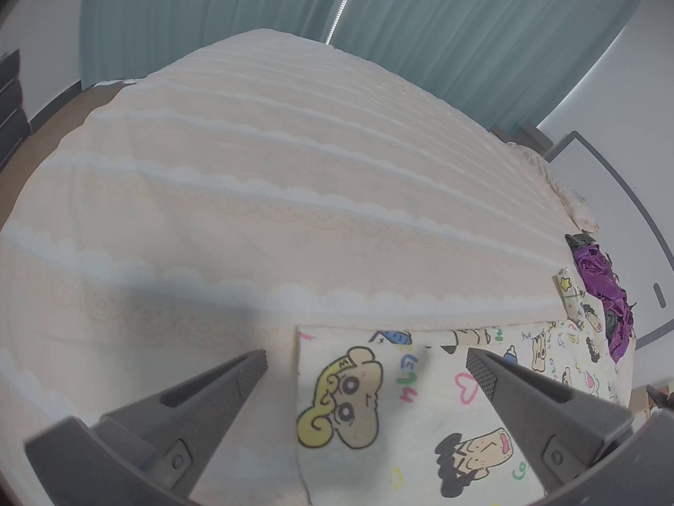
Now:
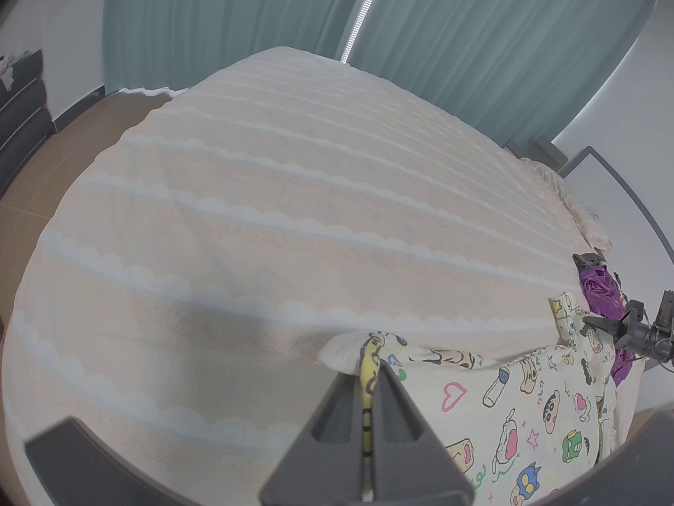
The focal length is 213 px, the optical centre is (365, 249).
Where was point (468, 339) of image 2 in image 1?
[486, 320]
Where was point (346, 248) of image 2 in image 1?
[347, 220]
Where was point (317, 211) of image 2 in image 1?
[310, 179]
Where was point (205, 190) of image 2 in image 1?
[177, 159]
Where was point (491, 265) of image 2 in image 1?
[497, 241]
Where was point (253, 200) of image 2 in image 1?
[233, 168]
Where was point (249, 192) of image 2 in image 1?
[228, 159]
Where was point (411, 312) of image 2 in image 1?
[427, 292]
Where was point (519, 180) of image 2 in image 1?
[509, 163]
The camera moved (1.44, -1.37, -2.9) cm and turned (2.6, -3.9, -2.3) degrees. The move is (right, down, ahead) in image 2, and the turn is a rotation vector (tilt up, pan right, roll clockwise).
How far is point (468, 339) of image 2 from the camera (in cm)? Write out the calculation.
Same point in image 1: (486, 320)
Lens distortion: too large to triangulate
Estimated depth ≈ 17.8 cm
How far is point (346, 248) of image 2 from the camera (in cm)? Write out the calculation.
Same point in image 1: (347, 220)
Lens distortion: small
Without the rotation = (347, 220) rotated by (-2.6, 3.9, 2.3) degrees = (363, 229)
Disparity in y = 229 − 248 = -19 px
Pixels from centre = 229 − 249 = -20 px
Depth = (focal length × move down − pixels from centre × move ahead) / disparity = (213 × (-1.37) − (-20) × (-2.9)) / (-19) = (-291.81 − 58) / (-19) = -349.81 / (-19) = 18.4 cm
